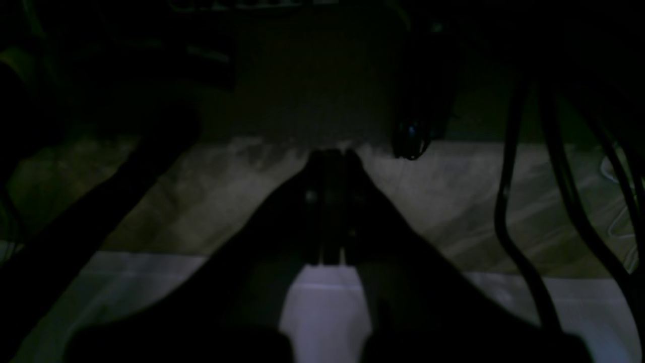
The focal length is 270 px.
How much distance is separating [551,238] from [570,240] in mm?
68

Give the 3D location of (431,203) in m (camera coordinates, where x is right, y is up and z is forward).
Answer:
(0.309, -0.058, 0.819)

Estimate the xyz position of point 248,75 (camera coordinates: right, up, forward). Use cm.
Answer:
(-17.9, 24.5, 61.6)

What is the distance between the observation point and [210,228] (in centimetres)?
96.2

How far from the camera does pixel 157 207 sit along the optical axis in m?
0.917

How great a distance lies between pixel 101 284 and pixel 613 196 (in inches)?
66.25

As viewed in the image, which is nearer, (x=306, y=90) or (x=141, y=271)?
(x=306, y=90)

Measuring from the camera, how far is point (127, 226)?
3.261 ft

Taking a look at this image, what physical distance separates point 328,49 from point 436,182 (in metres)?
0.456

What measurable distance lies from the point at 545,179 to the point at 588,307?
2.106 feet

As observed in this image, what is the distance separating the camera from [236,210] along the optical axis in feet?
2.940

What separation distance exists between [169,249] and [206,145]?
0.567 m

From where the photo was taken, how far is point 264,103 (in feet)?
2.149

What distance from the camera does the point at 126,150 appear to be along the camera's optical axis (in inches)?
30.35

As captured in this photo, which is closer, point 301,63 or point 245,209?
point 301,63

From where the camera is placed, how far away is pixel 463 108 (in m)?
0.631

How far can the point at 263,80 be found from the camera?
62.0 centimetres

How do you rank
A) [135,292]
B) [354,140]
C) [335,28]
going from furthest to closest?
[135,292] → [354,140] → [335,28]

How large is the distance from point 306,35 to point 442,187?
1.747 feet

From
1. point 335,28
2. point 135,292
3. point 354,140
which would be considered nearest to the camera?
point 335,28

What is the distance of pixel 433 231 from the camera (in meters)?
0.893

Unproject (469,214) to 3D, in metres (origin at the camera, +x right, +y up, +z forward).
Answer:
(0.434, -0.091, 0.835)
